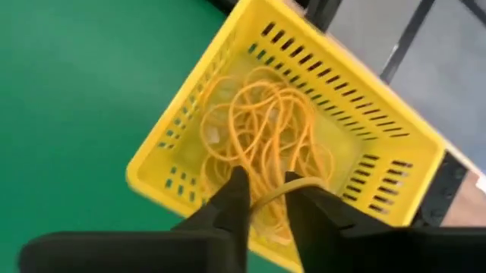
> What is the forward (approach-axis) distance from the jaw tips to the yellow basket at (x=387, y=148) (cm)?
around 6.7 centimetres
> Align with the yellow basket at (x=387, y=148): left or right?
right
